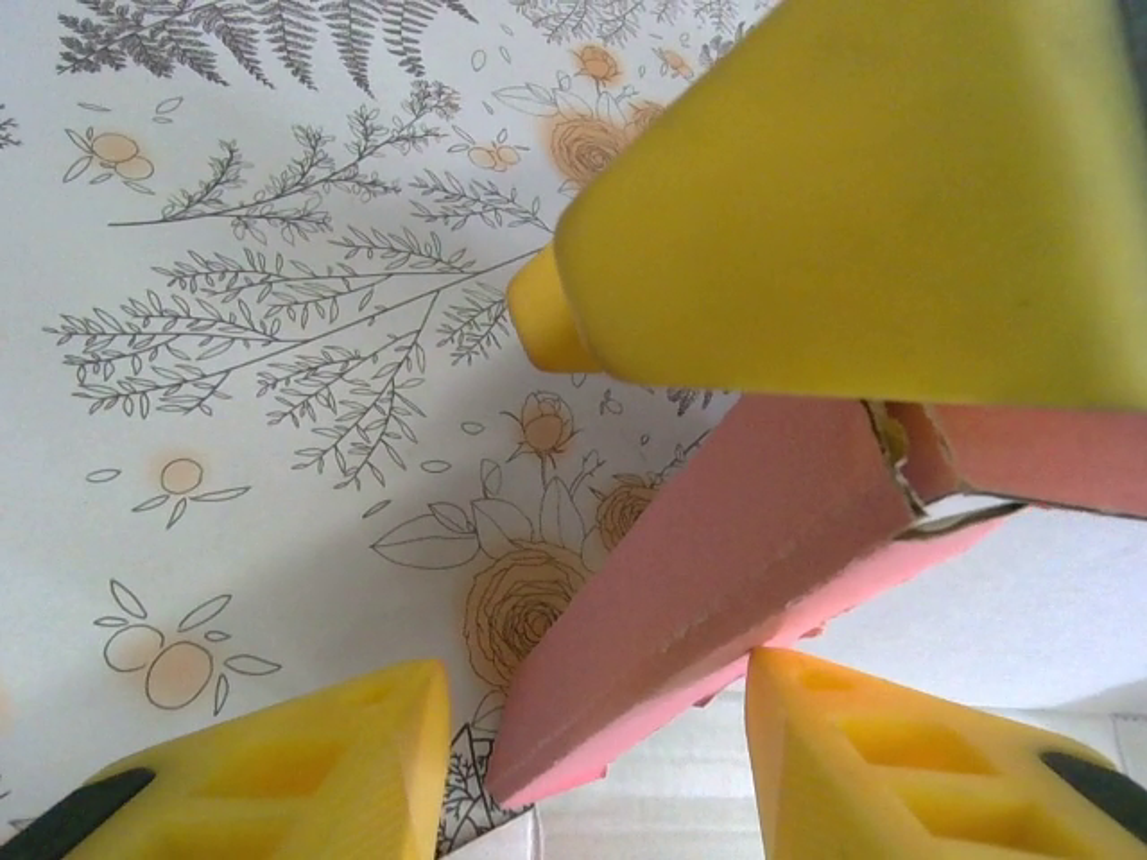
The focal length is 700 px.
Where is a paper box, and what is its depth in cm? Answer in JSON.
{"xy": [791, 520], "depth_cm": 7.5}
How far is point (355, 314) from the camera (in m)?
0.189
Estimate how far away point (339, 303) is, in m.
0.188
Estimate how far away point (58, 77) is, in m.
0.183
